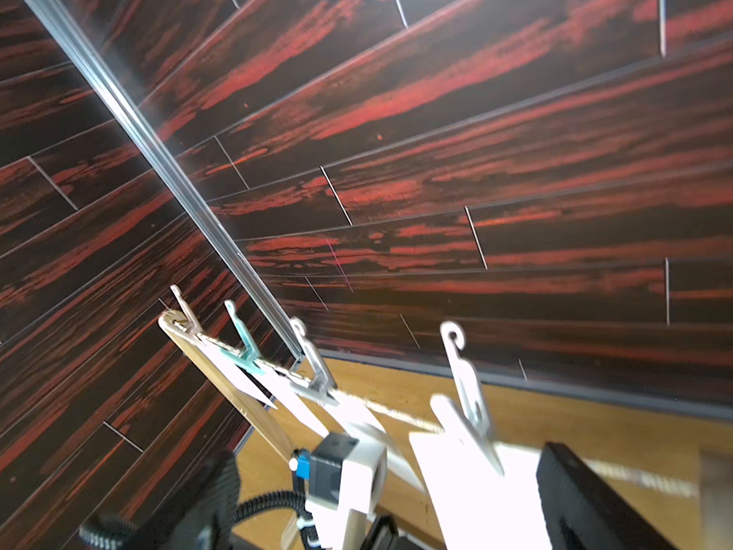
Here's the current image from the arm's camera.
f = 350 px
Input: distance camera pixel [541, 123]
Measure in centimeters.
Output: Measured from the camera, pixel [541, 123] is 39.2 centimeters away.
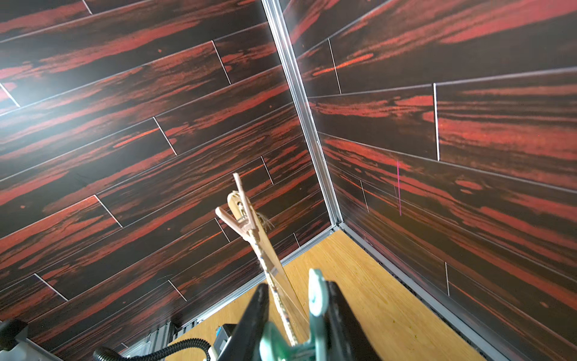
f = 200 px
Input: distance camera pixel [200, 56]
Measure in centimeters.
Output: Measured from the camera, pixel [200, 56] is 57.4 centimeters away.
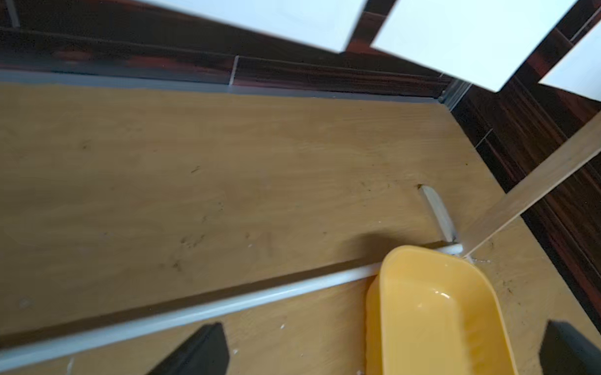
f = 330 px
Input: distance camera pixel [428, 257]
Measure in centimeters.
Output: Measured from the camera, pixel [428, 257] is 38.5 centimeters away.
